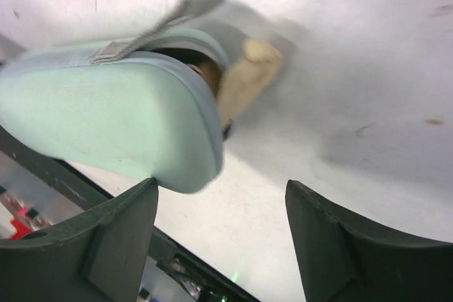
- Work out the vector from the gripper's fingertips to the pouch, giving x, y, z in inches along the camera axes x forward, y right, z down.
= (-0.8, -2.2, -1.5)
- Give the 3D coordinates of the tan handle relative to the camera origin, in inches, with the axis convention x forward, y right, z down.
= (4.6, 0.4, -1.4)
